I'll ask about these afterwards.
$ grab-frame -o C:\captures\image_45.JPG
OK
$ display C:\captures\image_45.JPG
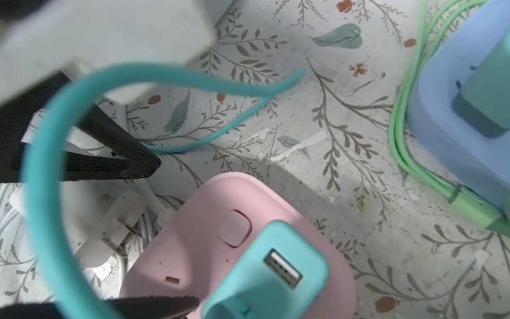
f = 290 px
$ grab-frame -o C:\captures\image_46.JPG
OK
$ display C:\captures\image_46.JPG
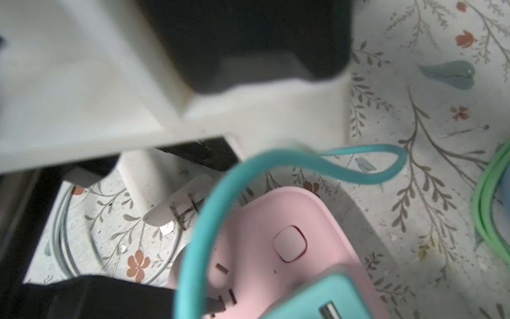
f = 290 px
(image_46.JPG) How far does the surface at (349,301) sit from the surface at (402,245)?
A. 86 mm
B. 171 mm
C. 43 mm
A. 86 mm
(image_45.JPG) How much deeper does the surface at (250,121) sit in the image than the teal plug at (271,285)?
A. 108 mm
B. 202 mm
A. 108 mm
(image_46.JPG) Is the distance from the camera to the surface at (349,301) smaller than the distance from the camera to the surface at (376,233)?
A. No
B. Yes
B. Yes
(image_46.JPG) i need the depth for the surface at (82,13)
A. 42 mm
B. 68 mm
A. 42 mm
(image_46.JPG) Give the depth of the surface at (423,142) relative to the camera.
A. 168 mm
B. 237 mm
A. 168 mm
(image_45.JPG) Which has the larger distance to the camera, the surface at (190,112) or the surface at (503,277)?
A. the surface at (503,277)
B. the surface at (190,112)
B. the surface at (190,112)
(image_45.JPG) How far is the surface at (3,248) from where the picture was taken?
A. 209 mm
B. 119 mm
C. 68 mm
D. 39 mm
A. 209 mm
